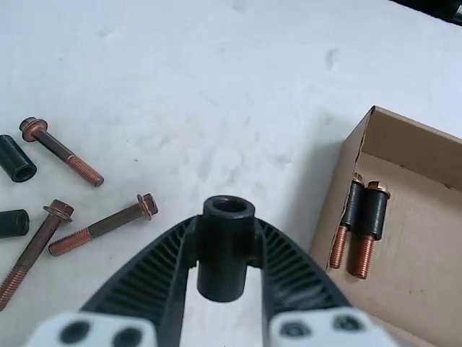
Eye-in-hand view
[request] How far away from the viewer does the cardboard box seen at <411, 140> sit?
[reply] Approx. 10.6 in
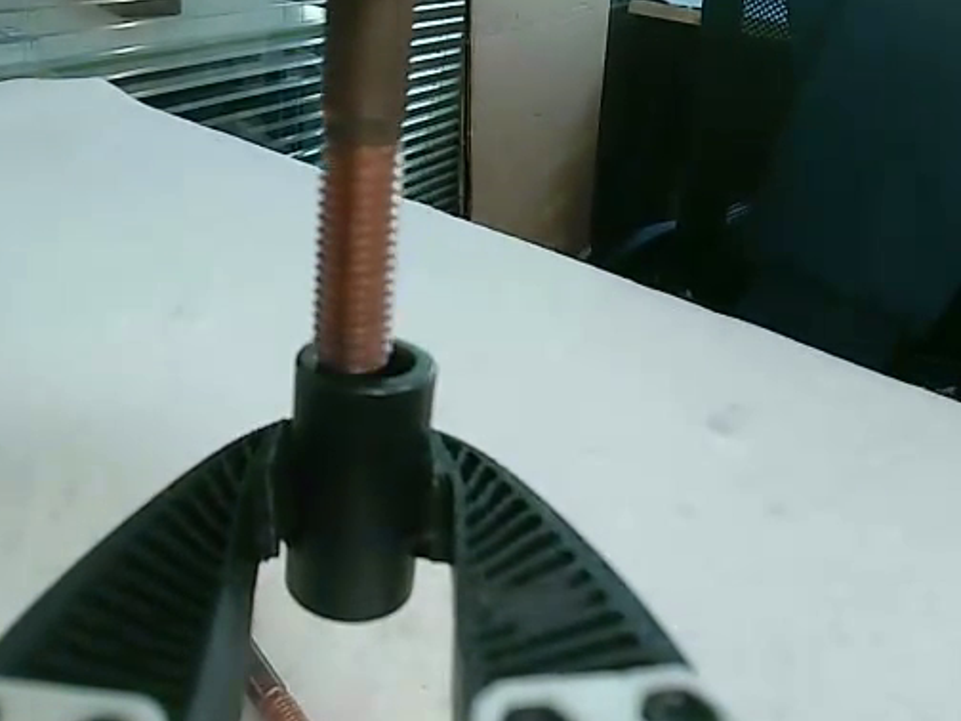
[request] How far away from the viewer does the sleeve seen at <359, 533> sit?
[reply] Approx. 4.8 in
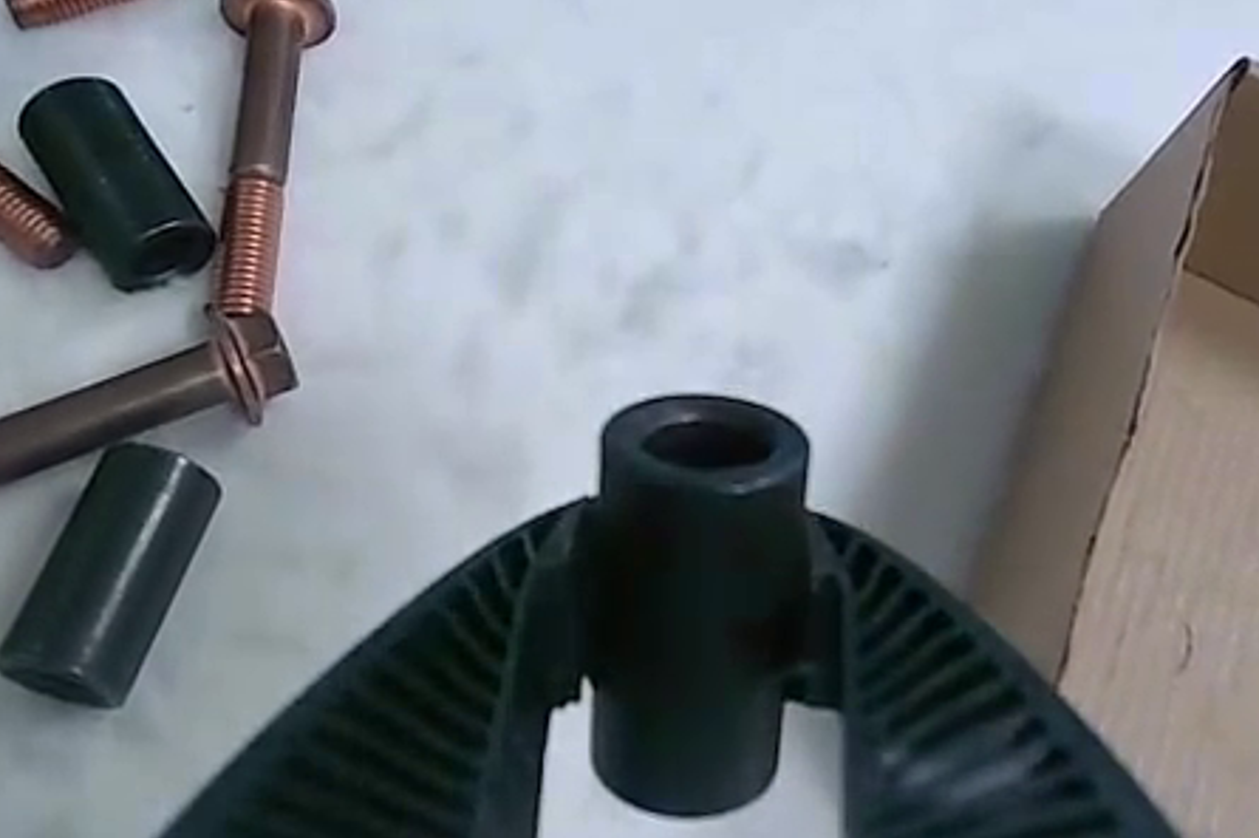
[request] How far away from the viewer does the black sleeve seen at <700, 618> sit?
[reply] Approx. 4.6 in
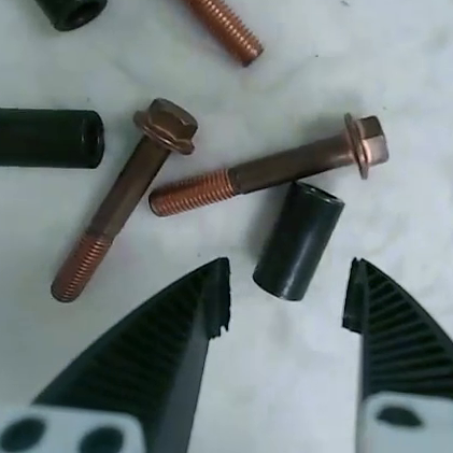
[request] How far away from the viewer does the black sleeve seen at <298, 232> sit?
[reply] Approx. 5.6 in
